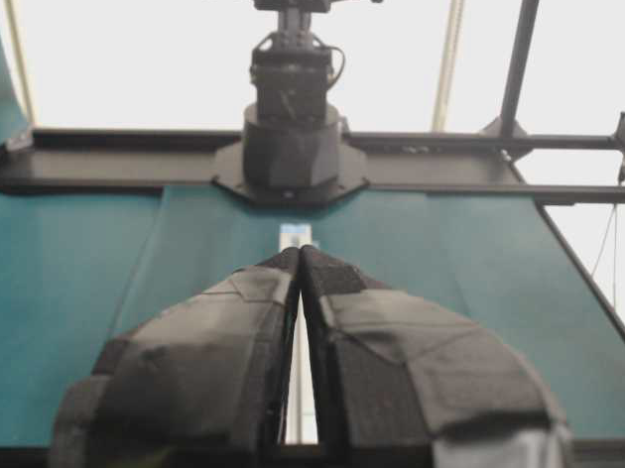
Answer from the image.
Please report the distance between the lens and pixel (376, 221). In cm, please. 60.4
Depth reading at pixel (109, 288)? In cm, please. 50.7
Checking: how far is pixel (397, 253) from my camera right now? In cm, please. 55.5
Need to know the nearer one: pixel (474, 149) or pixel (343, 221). pixel (343, 221)
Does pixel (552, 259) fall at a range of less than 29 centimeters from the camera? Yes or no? no
